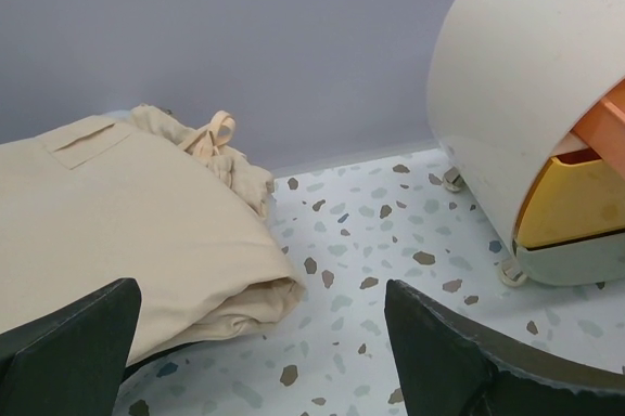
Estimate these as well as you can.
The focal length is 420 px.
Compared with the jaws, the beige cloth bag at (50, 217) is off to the left.
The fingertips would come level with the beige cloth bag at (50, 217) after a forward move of 12.7 cm.
